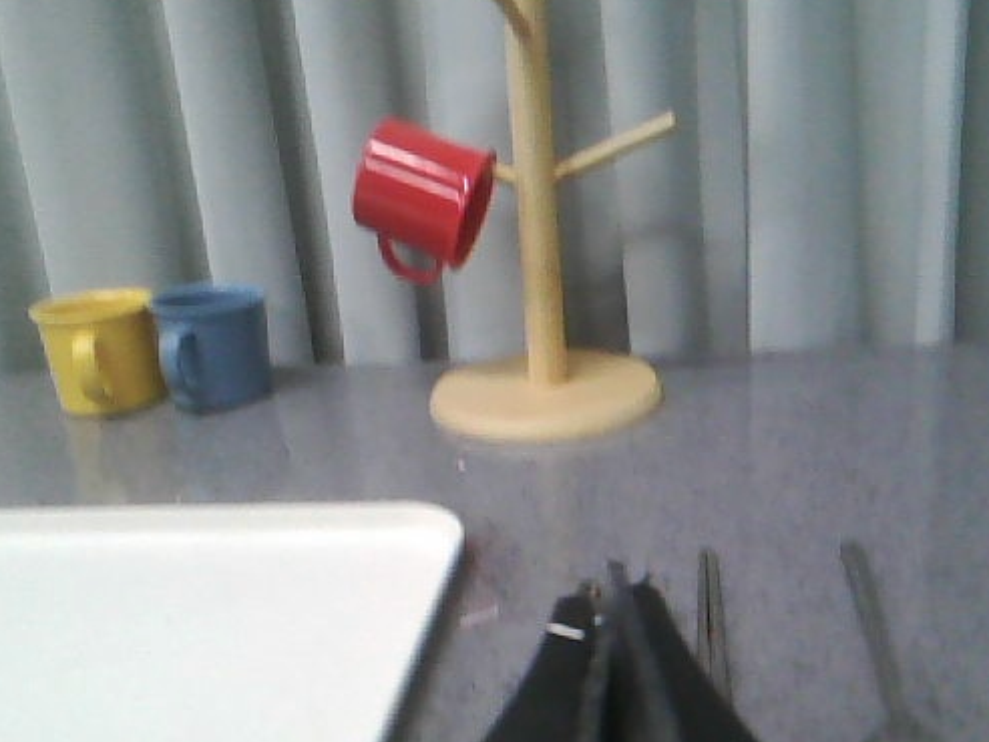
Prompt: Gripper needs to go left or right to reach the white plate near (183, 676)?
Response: Left

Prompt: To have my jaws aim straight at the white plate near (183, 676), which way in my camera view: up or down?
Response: Down

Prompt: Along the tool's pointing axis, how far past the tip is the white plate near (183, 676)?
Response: About 20.7 cm

